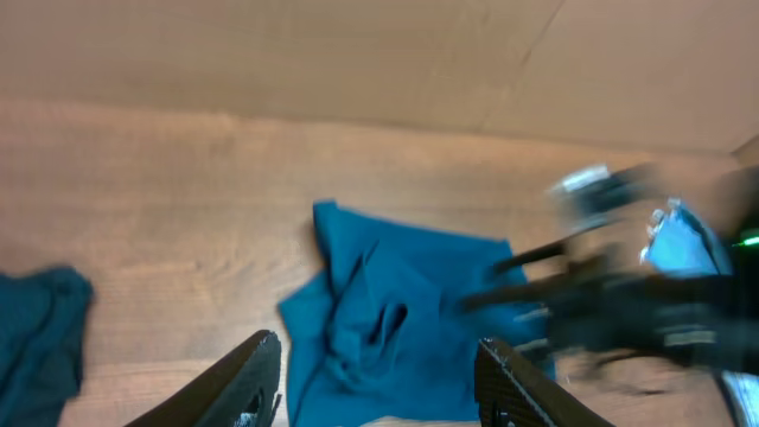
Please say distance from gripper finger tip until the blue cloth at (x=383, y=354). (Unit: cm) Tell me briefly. About 36.3 centimetres straight-line.
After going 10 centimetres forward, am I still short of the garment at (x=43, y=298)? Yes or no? yes
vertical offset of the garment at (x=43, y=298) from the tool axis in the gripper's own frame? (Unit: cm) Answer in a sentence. Go 16.9 centimetres down.
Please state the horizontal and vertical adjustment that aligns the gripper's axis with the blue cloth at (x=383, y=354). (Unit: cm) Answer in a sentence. Move 0.3 centimetres right and 26.2 centimetres down.
